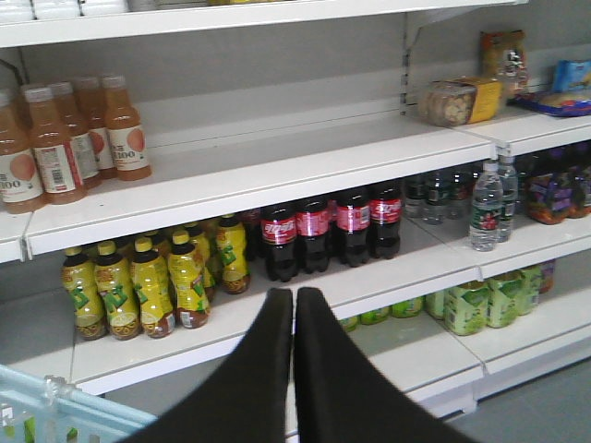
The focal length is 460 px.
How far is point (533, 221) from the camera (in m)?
1.25
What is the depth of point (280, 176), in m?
0.86
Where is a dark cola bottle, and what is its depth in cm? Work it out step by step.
Location: (278, 217)
Edges: (264, 244), (295, 241)
Apparent size = sqrt((295 - 264)**2 + (244 - 241)**2) = 31 px
Actual size ~ 6.8 cm
Distance from the camera = focal length * actual size / apparent size = 460 * 6.8 / 31 = 100.9 cm
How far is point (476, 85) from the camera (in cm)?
104.9
